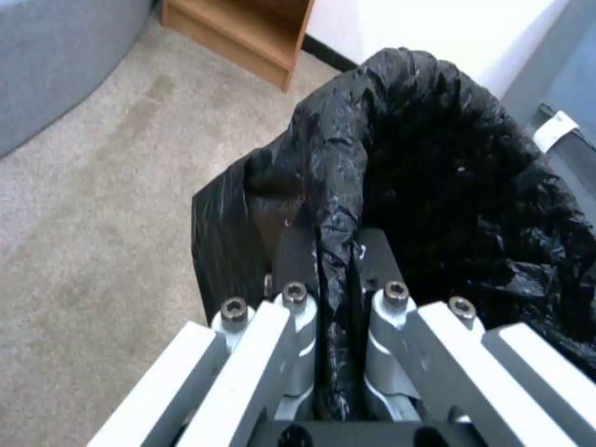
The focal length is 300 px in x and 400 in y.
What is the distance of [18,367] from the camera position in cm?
35.4

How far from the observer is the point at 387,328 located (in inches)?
2.88

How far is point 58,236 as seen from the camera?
0.45 m

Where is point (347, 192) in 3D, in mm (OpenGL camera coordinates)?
(16, 8, -102)

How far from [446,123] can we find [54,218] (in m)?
0.54

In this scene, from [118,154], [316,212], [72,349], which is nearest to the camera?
[316,212]

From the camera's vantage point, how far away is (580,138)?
839mm

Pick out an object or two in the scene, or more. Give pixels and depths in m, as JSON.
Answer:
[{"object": "black bag", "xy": [435, 162], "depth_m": 0.193}]

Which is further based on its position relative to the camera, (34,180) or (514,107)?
(514,107)

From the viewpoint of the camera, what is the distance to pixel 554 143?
89.3 centimetres

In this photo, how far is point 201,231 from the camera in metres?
0.15

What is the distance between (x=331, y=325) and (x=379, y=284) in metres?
0.02

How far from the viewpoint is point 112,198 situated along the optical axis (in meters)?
0.52

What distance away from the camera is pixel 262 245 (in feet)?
0.42

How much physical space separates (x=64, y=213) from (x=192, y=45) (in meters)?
0.56

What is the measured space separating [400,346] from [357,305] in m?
0.01

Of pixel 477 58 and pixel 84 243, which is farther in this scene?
pixel 477 58

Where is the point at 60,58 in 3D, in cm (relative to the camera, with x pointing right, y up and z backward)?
(-40.9, 21.3, -51.6)
